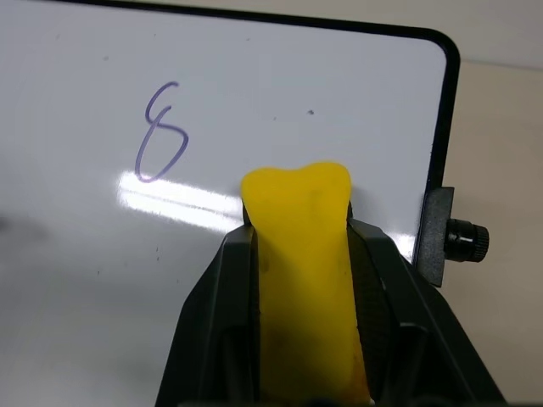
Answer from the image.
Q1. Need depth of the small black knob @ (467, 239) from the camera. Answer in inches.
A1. 3.9

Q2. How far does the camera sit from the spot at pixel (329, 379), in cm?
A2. 8.5

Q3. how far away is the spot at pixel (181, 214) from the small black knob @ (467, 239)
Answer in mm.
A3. 96

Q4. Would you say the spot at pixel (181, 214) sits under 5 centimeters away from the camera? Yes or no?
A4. No

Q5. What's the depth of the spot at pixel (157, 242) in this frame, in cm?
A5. 12.2

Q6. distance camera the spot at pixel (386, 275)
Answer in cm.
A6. 7.0

